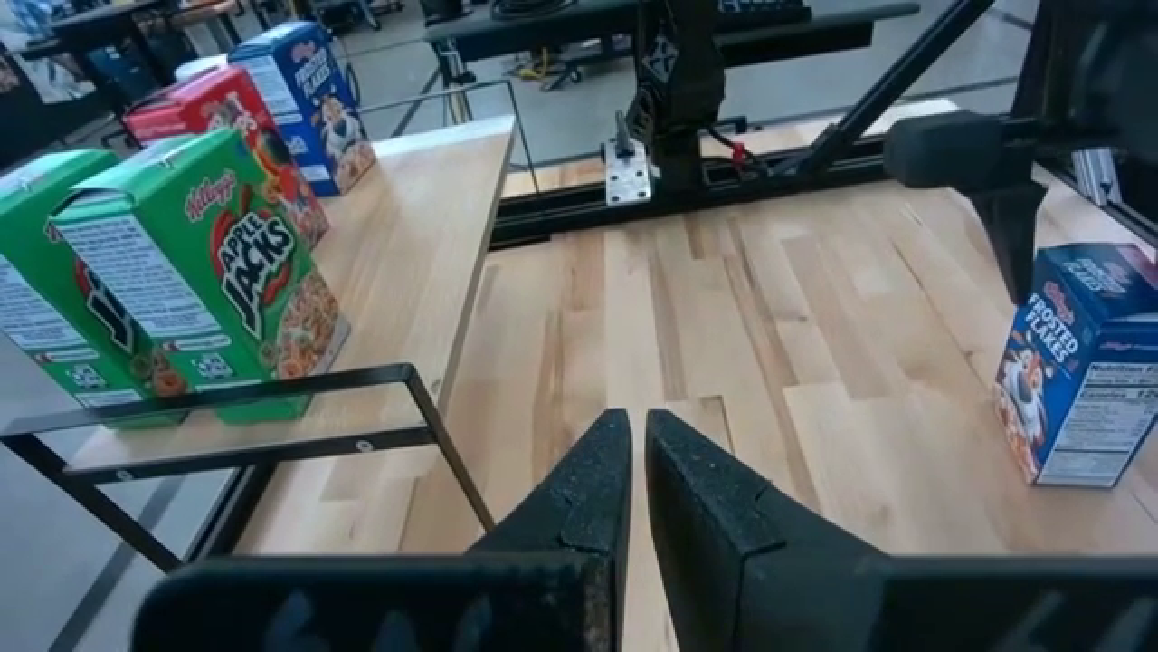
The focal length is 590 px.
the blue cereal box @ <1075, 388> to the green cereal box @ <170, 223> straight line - 16.4 inches
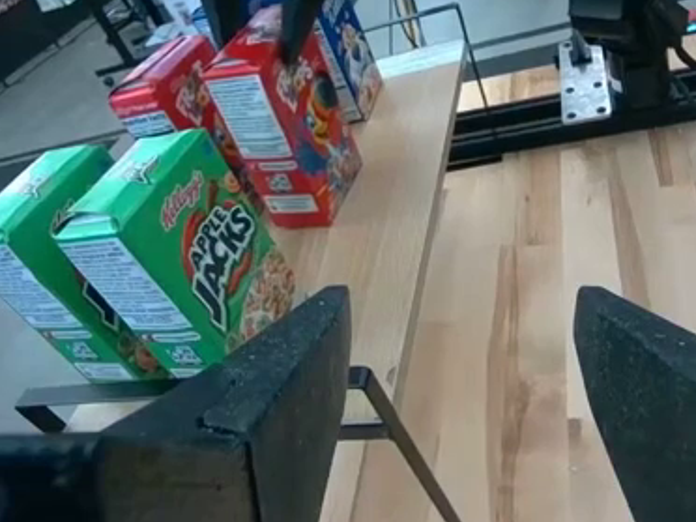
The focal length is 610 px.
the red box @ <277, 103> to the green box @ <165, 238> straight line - 4.9 inches
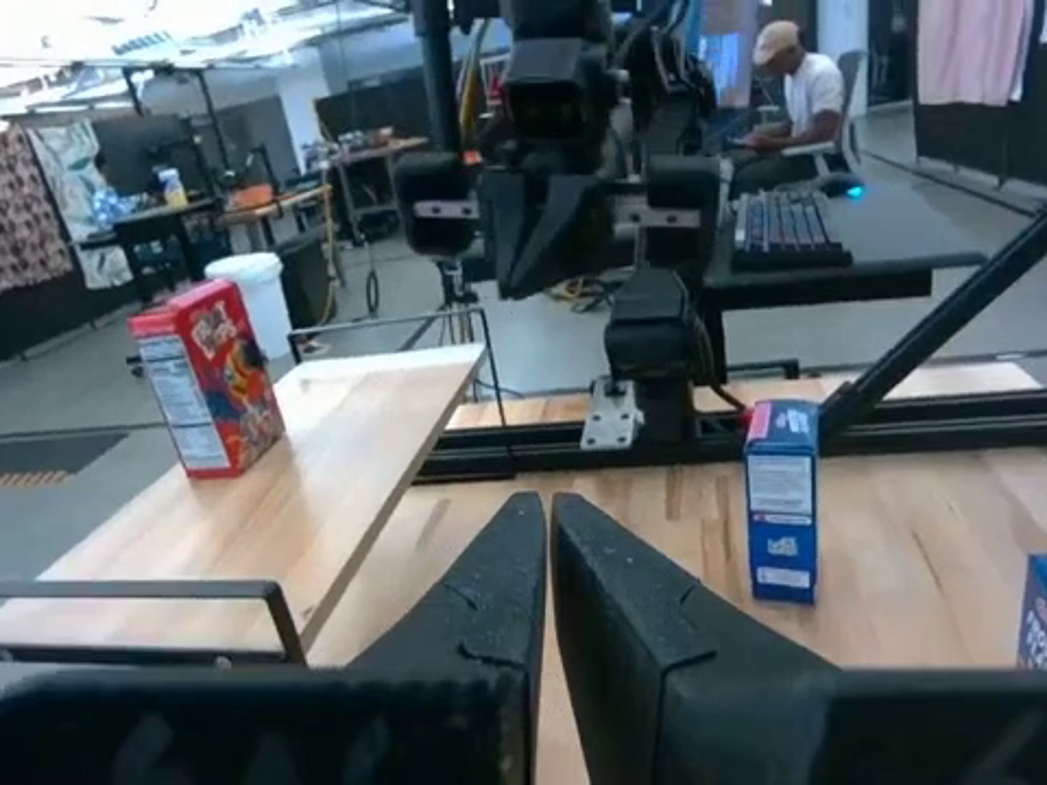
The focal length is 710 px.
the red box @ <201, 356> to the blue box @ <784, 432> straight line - 15.0 inches
